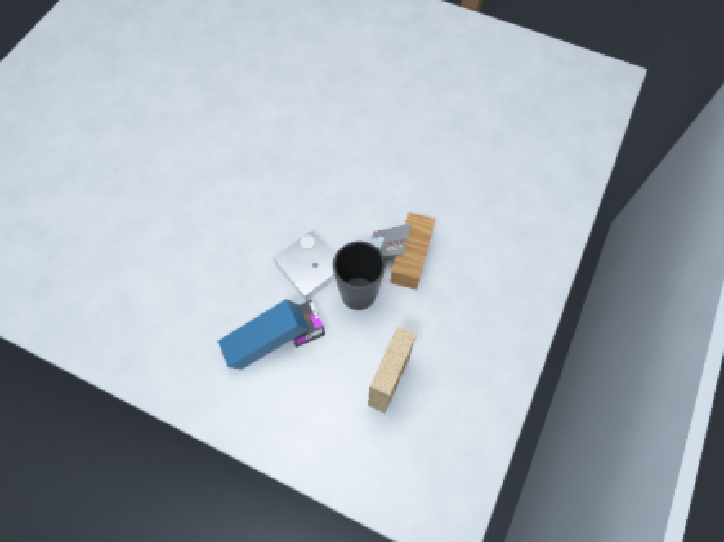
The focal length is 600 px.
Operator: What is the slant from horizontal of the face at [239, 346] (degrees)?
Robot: 23 deg
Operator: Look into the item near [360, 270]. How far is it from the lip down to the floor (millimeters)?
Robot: 124 millimetres
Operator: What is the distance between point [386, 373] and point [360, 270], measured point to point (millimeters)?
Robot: 247 millimetres
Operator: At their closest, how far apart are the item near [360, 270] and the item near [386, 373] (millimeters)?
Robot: 83 millimetres
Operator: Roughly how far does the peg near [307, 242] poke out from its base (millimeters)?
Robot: 7 millimetres
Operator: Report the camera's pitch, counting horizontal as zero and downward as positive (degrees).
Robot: 66 deg
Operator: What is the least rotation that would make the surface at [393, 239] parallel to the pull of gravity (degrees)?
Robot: 46 deg
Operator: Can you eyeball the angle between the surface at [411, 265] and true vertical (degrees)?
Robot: 89 deg
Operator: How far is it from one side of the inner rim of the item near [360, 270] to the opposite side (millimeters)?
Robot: 79 millimetres
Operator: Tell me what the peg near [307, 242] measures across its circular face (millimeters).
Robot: 27 millimetres
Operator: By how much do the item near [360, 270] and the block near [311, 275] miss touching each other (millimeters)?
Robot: 12 millimetres
